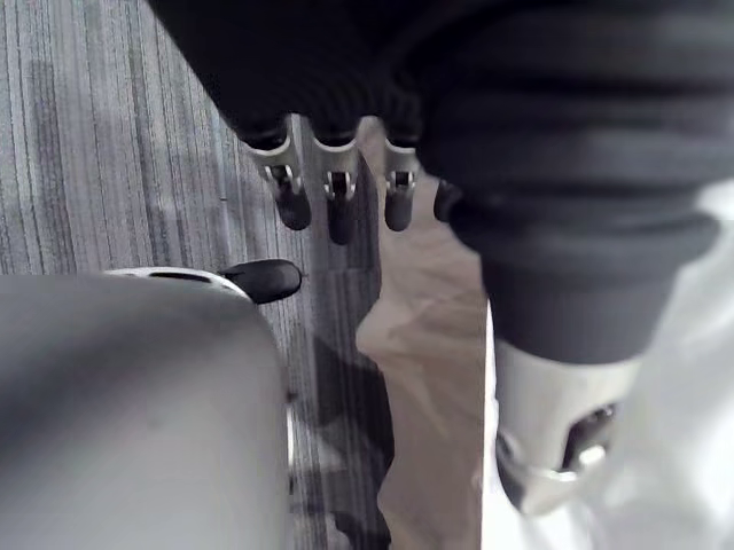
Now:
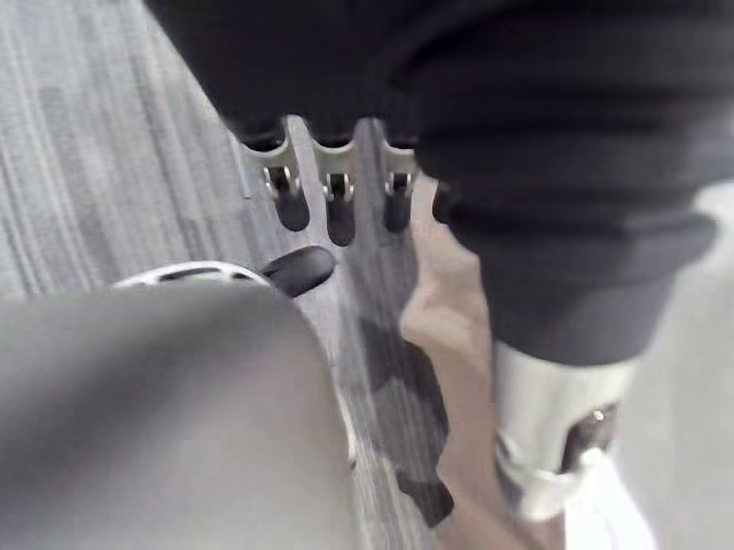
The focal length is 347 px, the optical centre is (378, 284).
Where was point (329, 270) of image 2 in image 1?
[295, 282]
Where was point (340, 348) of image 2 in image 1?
[294, 366]
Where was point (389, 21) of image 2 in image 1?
on the gripper
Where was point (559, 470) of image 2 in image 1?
on the gripper
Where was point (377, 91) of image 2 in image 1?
on the gripper
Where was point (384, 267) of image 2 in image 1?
[351, 289]
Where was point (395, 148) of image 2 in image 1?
on the gripper
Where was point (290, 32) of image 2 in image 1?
on the gripper
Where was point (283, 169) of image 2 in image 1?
on the gripper
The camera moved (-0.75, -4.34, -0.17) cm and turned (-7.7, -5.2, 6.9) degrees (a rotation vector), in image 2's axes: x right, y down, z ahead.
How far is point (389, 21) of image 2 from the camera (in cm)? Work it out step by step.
Same point in image 1: it moves with the camera, so can't triangulate
Depth by eye ≈ 5.2 cm
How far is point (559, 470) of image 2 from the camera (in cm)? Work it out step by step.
Same point in image 1: it moves with the camera, so can't triangulate
Depth by eye ≈ 7.2 cm
